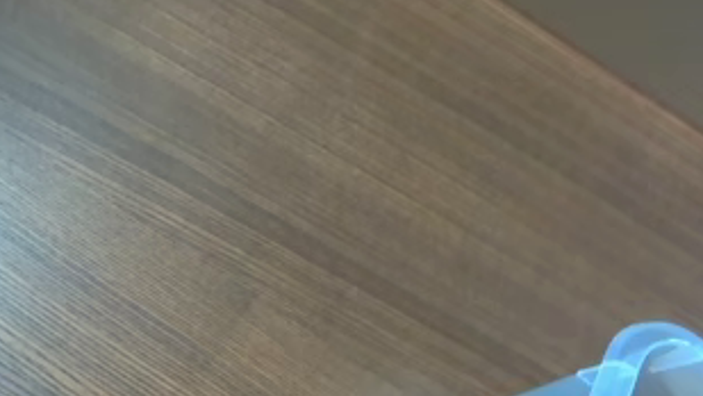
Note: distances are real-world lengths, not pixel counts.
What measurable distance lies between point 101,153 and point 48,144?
0.029 m

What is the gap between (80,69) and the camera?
404mm

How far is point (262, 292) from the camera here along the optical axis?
397 mm

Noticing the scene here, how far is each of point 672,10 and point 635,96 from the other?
72mm

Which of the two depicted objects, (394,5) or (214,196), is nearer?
(214,196)

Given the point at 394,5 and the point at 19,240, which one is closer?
the point at 19,240

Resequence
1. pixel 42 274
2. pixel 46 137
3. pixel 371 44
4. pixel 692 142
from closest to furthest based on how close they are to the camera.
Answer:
pixel 42 274, pixel 46 137, pixel 371 44, pixel 692 142

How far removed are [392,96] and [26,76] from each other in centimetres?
22.2

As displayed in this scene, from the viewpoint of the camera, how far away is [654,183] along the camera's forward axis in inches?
20.60

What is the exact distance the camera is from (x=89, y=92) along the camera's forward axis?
15.78 inches

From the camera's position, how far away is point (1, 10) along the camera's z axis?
0.398 m

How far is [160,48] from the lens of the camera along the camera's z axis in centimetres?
42.8

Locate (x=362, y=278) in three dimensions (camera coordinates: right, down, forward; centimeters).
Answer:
(0.5, 4.5, 42.2)

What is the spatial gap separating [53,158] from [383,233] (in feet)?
0.627

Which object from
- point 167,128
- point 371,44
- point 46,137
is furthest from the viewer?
point 371,44

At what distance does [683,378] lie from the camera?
1.063 ft

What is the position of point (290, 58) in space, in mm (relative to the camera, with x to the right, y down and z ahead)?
(-39, -86, 457)

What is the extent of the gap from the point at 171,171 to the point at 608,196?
0.918 ft

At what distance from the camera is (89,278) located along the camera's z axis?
1.196 feet

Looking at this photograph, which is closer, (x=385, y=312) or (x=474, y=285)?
(x=385, y=312)

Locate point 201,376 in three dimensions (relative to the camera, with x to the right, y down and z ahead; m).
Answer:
(-0.077, 0.091, 0.369)

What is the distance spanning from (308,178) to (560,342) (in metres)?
0.174

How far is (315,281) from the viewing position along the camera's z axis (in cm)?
41.1
